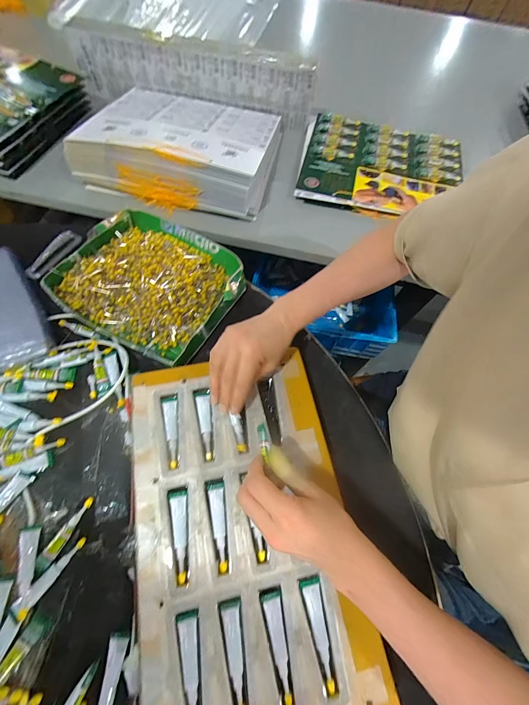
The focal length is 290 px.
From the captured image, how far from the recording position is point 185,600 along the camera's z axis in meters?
0.288

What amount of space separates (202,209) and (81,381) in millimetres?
360

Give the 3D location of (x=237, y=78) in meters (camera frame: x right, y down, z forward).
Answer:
(-0.055, -0.563, 0.597)

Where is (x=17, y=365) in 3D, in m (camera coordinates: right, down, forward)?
(-0.335, 0.018, 0.394)

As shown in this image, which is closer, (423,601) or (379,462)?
(423,601)

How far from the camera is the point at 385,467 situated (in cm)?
41.2

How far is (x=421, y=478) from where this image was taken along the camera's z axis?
316 mm

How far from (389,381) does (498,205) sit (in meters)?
0.376

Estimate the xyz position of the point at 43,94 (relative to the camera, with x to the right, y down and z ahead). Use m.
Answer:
(-0.424, -0.497, 0.560)

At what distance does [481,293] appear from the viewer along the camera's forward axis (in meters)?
0.213

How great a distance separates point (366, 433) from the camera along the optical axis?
42.3 cm

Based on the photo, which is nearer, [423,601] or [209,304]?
[423,601]

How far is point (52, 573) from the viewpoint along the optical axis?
31.2 cm

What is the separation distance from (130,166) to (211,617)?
644 millimetres

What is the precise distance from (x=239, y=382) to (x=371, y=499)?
0.768ft

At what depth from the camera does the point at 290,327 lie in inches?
14.01

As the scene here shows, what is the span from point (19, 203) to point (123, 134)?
24.0 cm

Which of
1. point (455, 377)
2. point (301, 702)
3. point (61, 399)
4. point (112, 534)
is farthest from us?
point (61, 399)

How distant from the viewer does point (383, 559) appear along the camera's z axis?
259 millimetres

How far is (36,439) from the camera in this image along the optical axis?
14.16 inches

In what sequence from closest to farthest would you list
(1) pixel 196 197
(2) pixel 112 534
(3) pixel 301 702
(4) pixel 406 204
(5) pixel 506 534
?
(5) pixel 506 534 → (3) pixel 301 702 → (2) pixel 112 534 → (1) pixel 196 197 → (4) pixel 406 204

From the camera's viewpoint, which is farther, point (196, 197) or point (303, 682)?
point (196, 197)

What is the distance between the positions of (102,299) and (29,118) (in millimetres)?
419
